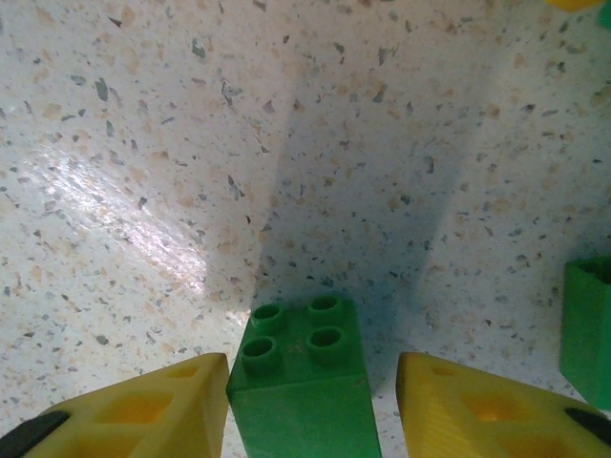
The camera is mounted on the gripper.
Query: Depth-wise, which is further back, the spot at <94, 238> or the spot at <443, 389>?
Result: Probably the spot at <94, 238>.
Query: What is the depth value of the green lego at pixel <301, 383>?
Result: Looks like 8.0 cm.
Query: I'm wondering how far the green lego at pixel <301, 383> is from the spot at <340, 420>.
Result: ~1.3 cm
